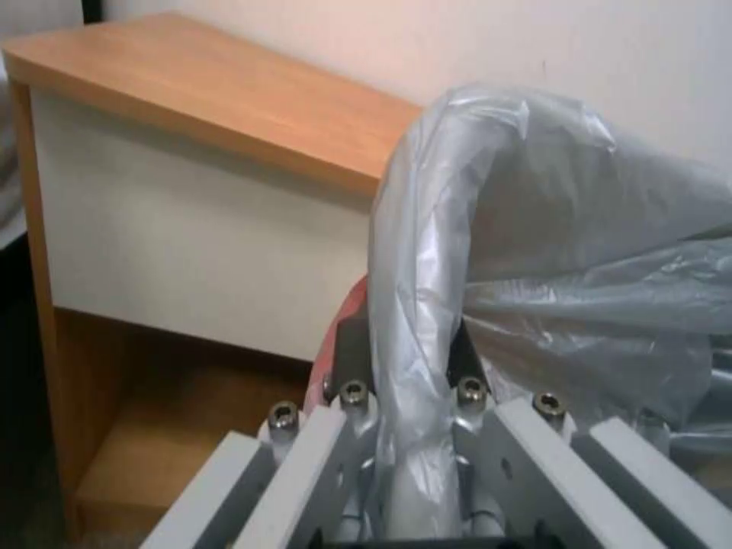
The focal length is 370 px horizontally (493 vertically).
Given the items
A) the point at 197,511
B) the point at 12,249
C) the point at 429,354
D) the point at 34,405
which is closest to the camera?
the point at 197,511

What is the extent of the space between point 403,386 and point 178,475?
0.490 m

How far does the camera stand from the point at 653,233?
165 millimetres

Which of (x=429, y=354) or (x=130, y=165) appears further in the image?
(x=130, y=165)

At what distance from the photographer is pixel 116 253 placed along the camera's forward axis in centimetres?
31.6

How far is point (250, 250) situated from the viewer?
12.87 inches

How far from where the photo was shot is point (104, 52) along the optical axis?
304 millimetres

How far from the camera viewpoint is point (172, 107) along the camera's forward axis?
265 millimetres

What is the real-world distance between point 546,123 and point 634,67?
658mm

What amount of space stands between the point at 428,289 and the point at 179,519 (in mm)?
77

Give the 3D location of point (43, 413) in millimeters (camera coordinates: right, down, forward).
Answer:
(-464, 145, 527)

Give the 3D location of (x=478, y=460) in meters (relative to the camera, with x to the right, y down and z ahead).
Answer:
(0.030, 0.036, 0.099)

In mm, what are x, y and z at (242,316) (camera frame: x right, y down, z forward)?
(-118, 27, 354)

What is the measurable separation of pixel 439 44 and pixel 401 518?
589mm

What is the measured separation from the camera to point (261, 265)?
0.334 metres

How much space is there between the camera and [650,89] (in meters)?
0.638

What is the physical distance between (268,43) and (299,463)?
569mm

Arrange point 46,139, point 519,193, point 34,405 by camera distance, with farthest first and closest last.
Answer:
1. point 34,405
2. point 46,139
3. point 519,193

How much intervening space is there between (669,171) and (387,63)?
1.607ft

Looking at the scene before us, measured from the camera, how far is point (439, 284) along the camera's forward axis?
0.115 metres

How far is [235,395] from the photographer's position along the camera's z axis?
59.3 centimetres

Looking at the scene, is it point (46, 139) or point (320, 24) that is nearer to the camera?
point (46, 139)
